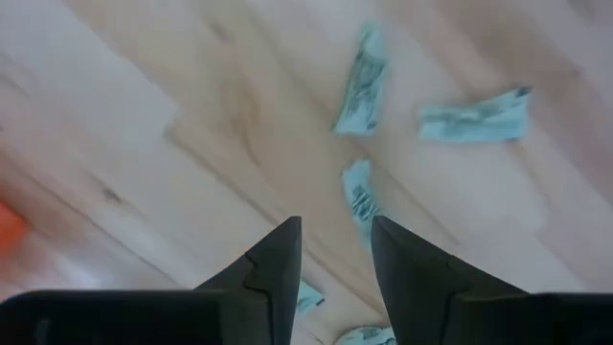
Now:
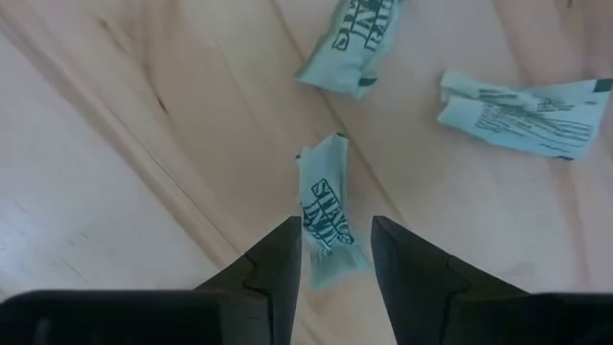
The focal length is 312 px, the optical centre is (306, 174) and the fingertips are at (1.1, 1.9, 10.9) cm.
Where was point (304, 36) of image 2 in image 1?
[331, 107]
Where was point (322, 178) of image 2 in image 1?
[358, 185]
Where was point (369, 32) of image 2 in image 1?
[367, 99]
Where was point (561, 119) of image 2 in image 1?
[498, 120]
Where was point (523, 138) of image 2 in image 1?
[478, 134]
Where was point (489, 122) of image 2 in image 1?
[452, 131]
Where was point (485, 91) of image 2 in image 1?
[444, 114]
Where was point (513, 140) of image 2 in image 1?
[471, 137]
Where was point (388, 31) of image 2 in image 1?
[377, 96]
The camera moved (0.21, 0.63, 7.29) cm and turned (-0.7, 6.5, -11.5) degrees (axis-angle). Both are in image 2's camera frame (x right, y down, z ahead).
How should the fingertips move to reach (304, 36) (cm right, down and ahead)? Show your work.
Match in image 1: (331, 107)
Lens distortion: small
Without the rotation = (331, 107) rotated by (0.7, -6.5, 11.5) degrees = (309, 106)
Shift in y = 106 - 36 = 70 px
Pixels from centre = 106 - 174 = -68 px
Depth = (focal length × move down - pixels from centre × move ahead) / shift = (312 × 0.63 - (-68) × 7.29) / 70 = (196.56 - (-495.72)) / 70 = 692.28 / 70 = 9.9 cm
Right of the camera = (x - centre x) × depth / focal length = (304 - 306) × 9.9 / 312 = -0.1 cm
Down from the camera = (y - centre y) × depth / focal length = (36 - 174) × 9.9 / 312 = -4.4 cm
Offset = (right, down, depth) - fingertips = (-0.1, -4.4, 9.9) - (1.1, 1.9, 10.9) = (-1.2, -6.3, -1.0) cm
Between the fingers? no
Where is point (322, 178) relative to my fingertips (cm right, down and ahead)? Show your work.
Match in image 1: (358, 185)
Lens distortion: small, but there's too little parallax to triangulate reliably
Depth by eye ≈ 10.8 cm
Right of the camera = (x - centre x) × depth / focal length = (322 - 306) × 10.8 / 312 = 0.6 cm
Down from the camera = (y - centre y) × depth / focal length = (178 - 174) × 10.8 / 312 = 0.1 cm
Offset = (right, down, depth) - fingertips = (0.6, 0.1, 10.8) - (1.1, 1.9, 10.9) = (-0.5, -1.8, -0.1) cm
Between the fingers? maybe
